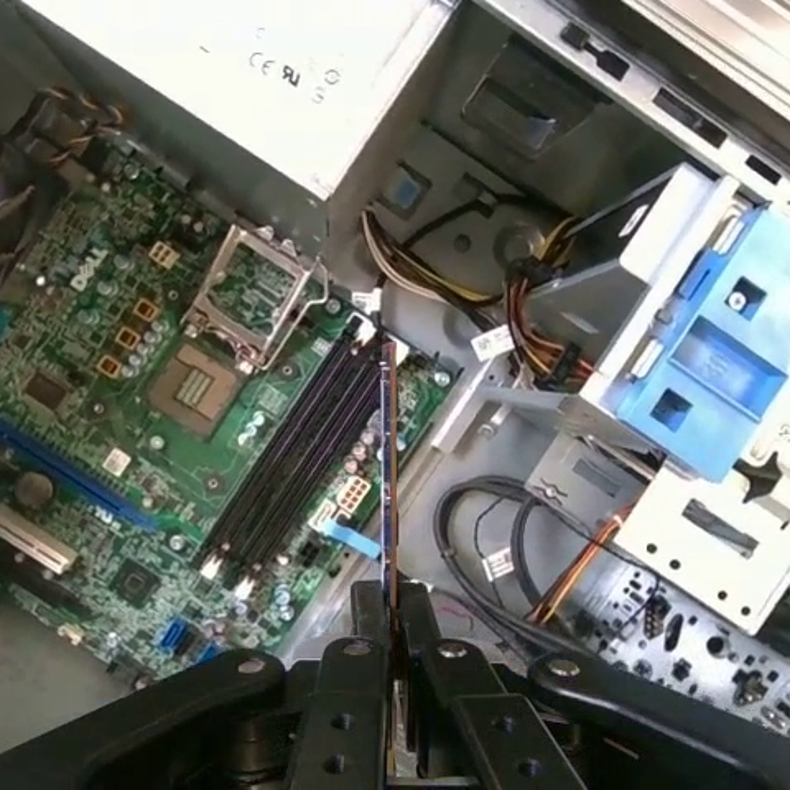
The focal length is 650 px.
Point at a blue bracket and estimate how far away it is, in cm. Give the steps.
Pixel: (751, 300)
Edges: (669, 304), (788, 376)
Apparent size = √((788 − 669)² + (376 − 304)²) = 139 px
Real size ≈ 4.3 cm
Depth = focal length × real size ÷ apparent size = 650 × 4.3 ÷ 139 = 20.1 cm
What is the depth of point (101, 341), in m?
0.355
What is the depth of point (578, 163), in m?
0.278
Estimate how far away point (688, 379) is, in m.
0.208
